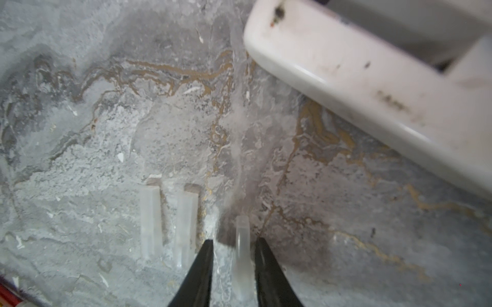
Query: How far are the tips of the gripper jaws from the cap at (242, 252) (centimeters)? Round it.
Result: 1 cm
